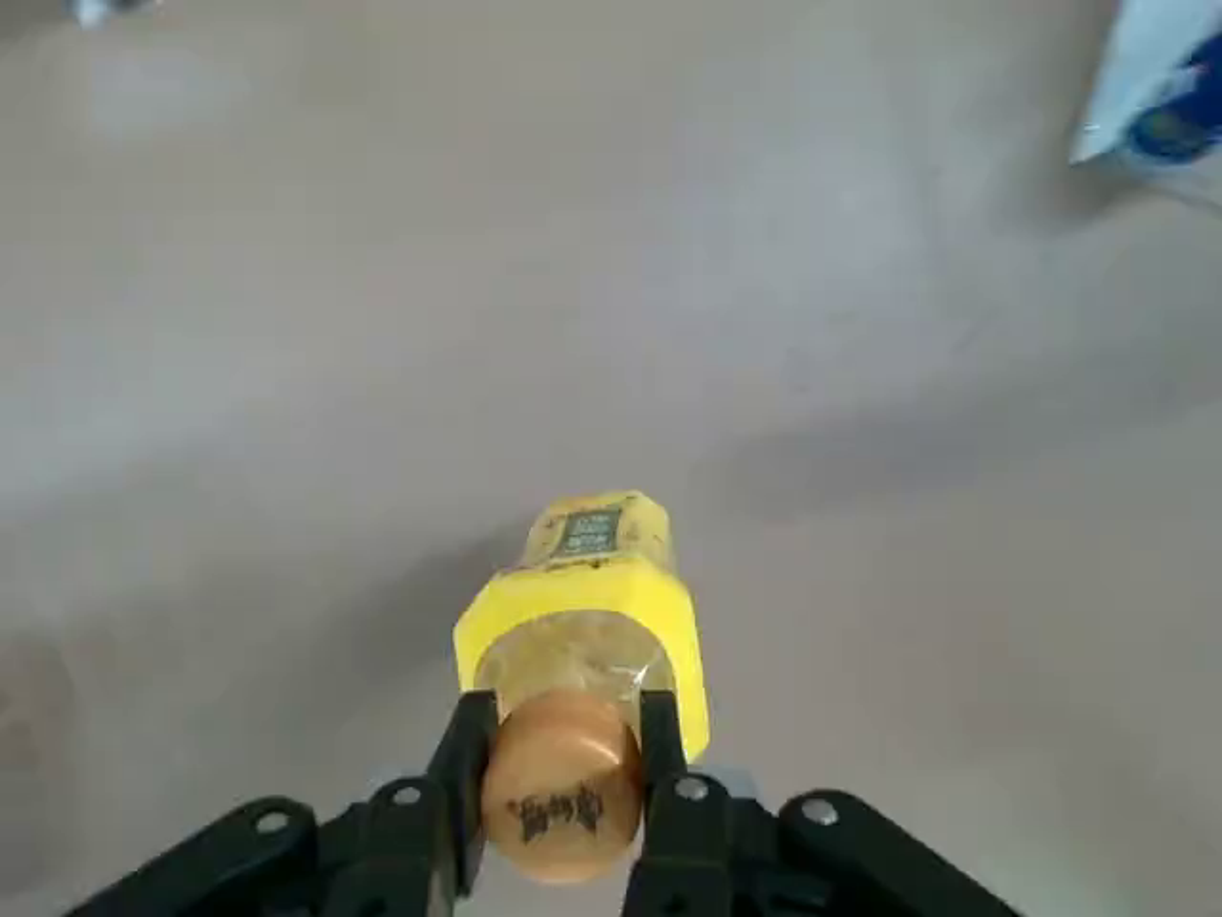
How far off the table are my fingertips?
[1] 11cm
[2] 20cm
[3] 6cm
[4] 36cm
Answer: 4
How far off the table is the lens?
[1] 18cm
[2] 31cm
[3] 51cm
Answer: 3
